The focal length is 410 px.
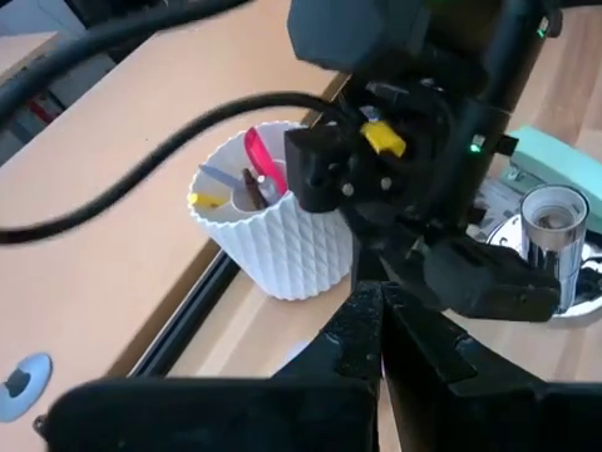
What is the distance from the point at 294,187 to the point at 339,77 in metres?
0.463

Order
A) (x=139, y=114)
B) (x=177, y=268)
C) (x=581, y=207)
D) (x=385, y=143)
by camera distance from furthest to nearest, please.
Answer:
(x=139, y=114)
(x=177, y=268)
(x=581, y=207)
(x=385, y=143)

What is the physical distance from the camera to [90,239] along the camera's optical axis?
603 millimetres

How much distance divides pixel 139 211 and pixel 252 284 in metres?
0.264

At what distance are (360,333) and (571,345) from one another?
26.9 cm

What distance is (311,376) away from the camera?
0.058 meters

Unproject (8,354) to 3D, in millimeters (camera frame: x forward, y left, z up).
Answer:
(513, 352, -155)

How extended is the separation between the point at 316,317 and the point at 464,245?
209mm

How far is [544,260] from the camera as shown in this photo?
0.851ft

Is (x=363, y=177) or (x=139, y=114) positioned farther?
(x=139, y=114)

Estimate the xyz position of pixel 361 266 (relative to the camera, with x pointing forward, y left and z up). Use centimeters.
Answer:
(27.3, -4.2, -2.8)

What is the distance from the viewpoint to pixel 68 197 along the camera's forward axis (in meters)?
0.718

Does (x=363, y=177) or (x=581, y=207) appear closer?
(x=363, y=177)

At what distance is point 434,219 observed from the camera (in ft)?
0.691

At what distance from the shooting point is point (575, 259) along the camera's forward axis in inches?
9.95

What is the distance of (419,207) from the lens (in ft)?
0.680

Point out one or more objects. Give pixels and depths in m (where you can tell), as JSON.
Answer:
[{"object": "green box", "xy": [586, 182]}, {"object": "chrome lamp socket", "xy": [553, 225], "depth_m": 0.249}]

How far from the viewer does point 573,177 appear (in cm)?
29.6
